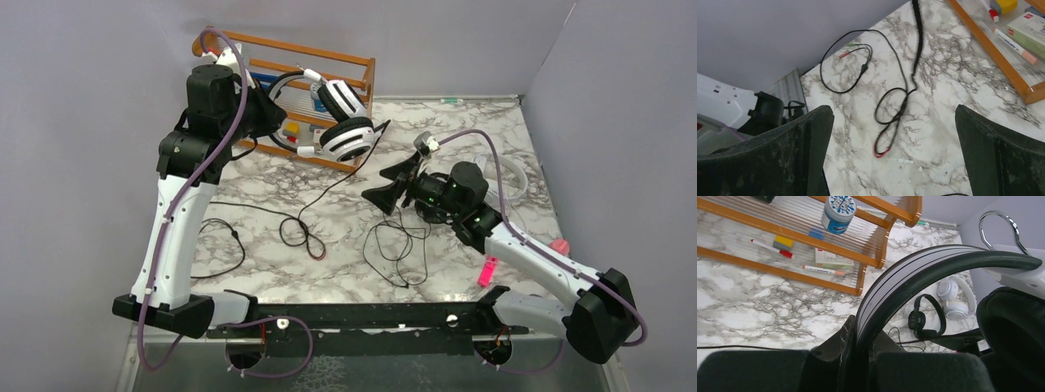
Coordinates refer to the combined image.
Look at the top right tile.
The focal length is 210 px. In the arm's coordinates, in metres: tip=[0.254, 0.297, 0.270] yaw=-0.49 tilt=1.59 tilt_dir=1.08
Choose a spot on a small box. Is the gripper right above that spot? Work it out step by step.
Small box: pixel (1041, 35)
Where the gripper would land: (954, 195)
Offset right in the image ≈ 0.207 m
Offset up in the image ≈ 0.230 m
Image right, in the arm's axes = (cos(yaw), sin(yaw)) = (cos(-0.49), sin(-0.49)) = (0.882, -0.471)
Image up, in the arm's axes = (-sin(yaw), cos(yaw)) = (0.471, 0.882)
Move = offset right * image right + offset up * image up = 0.207 * (0.882, -0.471) + 0.230 * (0.471, 0.882) = (0.291, 0.105) m
Goal = tip + move = (0.254, 0.297) + (0.291, 0.105) = (0.545, 0.402) m
Distance to move = sqrt(0.291^2 + 0.105^2) = 0.309 m
Lined up (within 0.02 m)? 0.309 >= 0.02, so no
